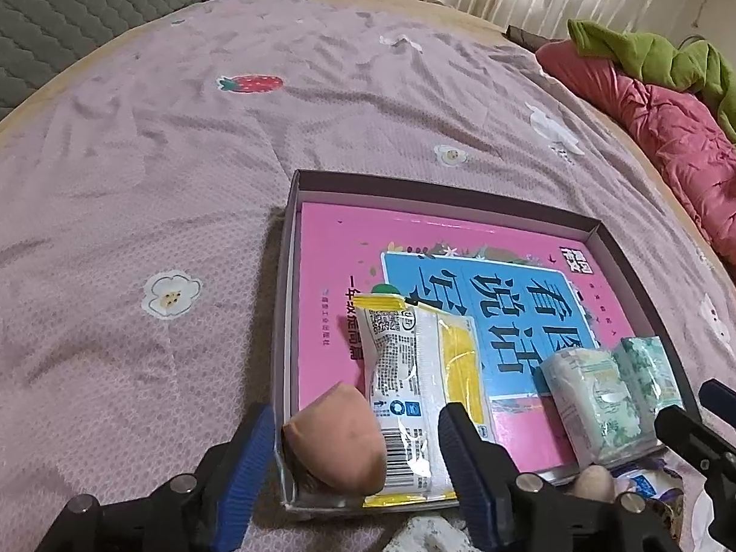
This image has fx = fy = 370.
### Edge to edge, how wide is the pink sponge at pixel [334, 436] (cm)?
3.5

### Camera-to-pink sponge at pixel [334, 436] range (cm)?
14.2

